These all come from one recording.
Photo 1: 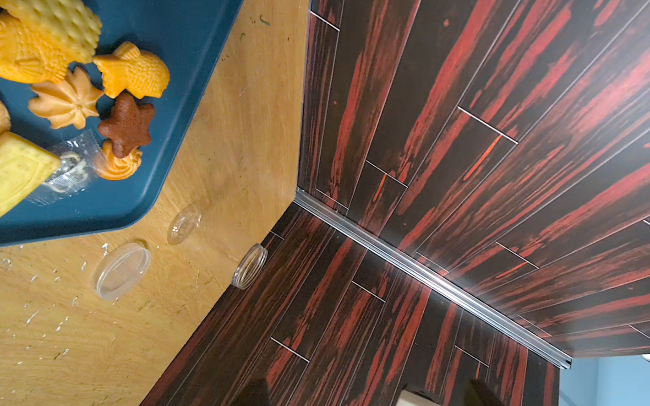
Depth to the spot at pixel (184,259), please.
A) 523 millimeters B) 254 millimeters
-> A
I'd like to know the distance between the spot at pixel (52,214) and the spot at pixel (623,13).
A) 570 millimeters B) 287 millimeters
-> A
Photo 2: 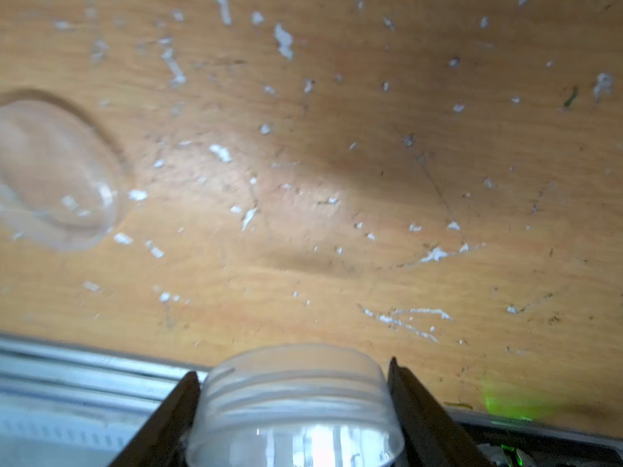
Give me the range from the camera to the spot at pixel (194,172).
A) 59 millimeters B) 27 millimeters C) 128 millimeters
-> C
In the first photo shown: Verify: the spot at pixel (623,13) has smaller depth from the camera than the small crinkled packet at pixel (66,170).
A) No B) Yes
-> A
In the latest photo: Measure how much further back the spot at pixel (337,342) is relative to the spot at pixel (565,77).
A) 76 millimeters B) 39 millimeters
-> A
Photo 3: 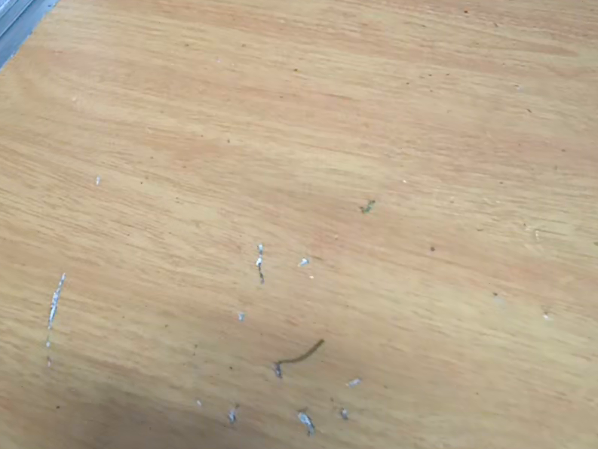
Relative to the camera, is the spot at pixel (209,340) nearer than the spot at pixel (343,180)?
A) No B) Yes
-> B
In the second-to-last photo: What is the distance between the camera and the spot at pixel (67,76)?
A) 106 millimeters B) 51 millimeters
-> A
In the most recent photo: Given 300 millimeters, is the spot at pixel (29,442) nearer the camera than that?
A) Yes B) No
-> A
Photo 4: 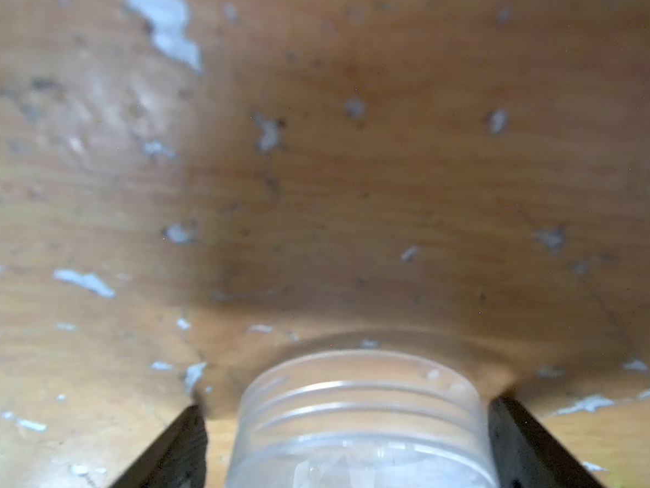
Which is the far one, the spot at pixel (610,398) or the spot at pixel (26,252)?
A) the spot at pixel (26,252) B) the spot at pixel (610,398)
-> B
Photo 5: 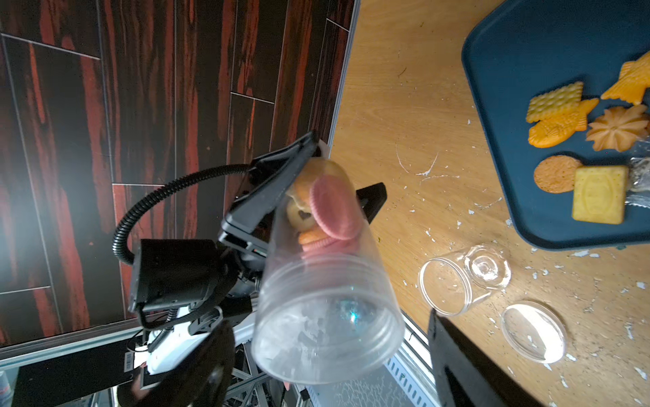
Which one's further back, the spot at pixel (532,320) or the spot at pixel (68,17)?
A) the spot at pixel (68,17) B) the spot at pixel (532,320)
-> A
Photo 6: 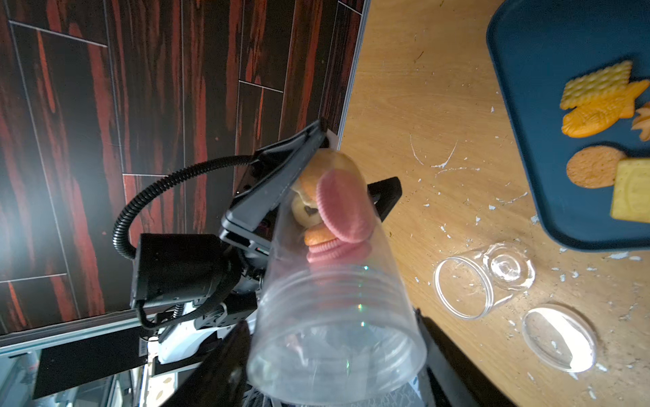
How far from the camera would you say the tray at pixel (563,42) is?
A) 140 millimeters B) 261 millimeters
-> B
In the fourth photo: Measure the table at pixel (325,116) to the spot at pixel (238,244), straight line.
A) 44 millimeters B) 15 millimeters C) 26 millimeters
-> C
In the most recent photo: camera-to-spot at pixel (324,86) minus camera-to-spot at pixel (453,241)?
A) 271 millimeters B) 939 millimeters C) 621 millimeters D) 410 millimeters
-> A
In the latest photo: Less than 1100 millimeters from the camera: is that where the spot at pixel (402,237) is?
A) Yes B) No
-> A
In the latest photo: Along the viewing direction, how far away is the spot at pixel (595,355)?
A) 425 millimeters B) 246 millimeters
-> B
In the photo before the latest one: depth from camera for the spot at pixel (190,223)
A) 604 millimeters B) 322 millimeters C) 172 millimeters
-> A
